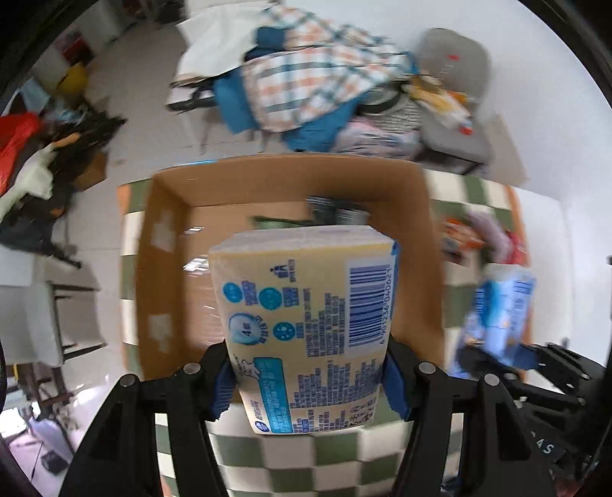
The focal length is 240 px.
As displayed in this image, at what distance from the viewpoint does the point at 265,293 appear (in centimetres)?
7.4

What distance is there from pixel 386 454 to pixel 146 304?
43.5 cm

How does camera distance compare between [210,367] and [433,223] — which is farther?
[433,223]

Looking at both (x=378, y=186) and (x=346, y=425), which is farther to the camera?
(x=378, y=186)

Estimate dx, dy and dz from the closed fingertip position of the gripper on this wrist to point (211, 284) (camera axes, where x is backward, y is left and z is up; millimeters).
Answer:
(-173, 132, 2)

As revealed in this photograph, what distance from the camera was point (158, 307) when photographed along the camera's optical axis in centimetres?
23.9

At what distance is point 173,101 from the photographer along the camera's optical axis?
66.4 cm

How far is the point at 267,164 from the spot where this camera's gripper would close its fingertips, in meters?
0.179

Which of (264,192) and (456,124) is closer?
(264,192)

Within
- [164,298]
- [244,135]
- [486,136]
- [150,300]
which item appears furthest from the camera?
[244,135]

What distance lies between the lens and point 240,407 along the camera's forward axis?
0.288 metres

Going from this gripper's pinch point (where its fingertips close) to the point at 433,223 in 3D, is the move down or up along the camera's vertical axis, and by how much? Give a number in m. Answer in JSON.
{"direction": "up", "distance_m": 0.077}

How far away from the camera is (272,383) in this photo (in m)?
0.085

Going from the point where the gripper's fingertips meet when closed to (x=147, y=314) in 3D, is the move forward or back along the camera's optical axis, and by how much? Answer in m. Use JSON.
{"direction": "forward", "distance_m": 0.084}

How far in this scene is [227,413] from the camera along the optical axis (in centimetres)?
28.5

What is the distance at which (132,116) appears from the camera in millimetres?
1096

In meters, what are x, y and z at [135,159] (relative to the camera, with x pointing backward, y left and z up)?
(-1.053, 1.053, 0.619)

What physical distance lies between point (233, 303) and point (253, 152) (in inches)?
46.93

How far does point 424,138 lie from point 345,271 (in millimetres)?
928

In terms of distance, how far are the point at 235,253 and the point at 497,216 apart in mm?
517

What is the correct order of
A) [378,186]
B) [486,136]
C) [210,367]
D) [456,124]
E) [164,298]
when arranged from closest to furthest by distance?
1. [210,367]
2. [164,298]
3. [378,186]
4. [456,124]
5. [486,136]

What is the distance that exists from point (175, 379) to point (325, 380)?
5.7cm

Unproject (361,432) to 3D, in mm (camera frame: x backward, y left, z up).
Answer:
(-293, -86, -274)

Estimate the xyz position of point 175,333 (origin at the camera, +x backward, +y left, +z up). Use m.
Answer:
(-0.271, 0.178, -0.099)

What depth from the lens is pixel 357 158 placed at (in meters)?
0.232

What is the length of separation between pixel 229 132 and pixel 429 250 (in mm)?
1239

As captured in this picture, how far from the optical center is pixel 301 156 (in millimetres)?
228
